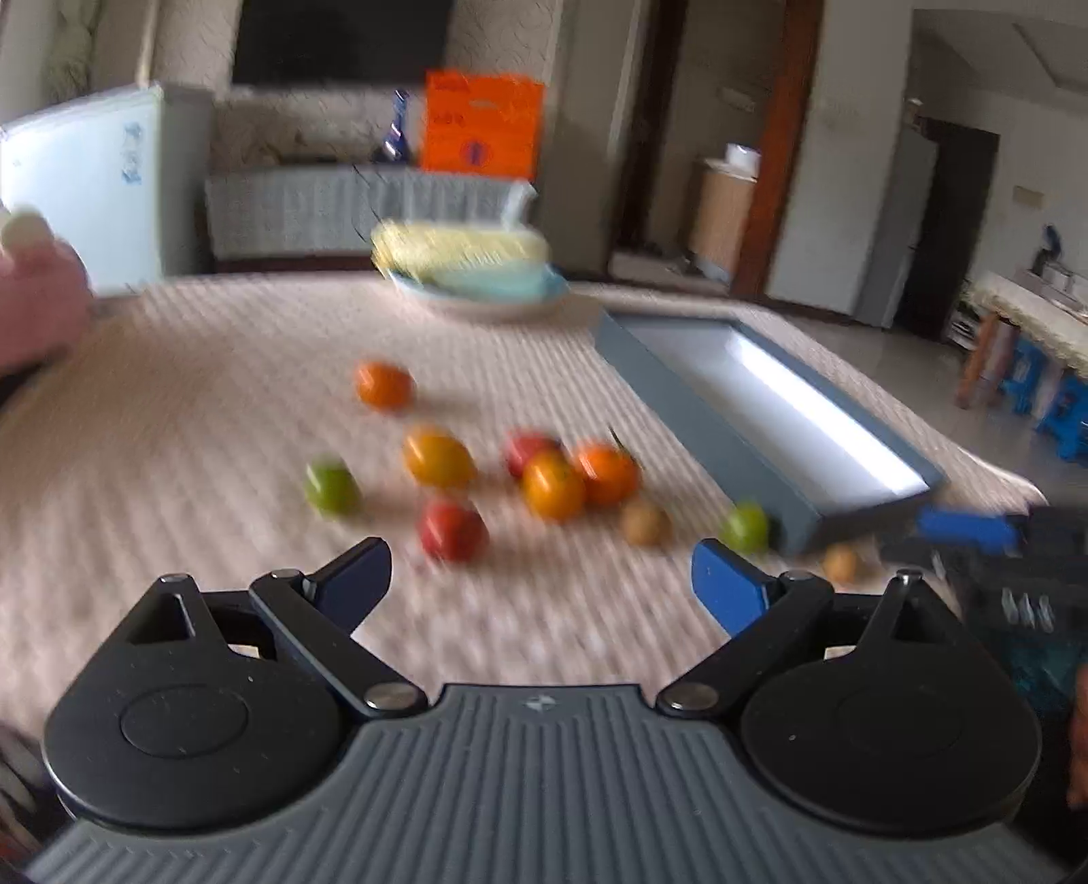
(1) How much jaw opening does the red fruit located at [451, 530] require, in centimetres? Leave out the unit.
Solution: 3.3
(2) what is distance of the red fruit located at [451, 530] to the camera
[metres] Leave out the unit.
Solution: 0.226
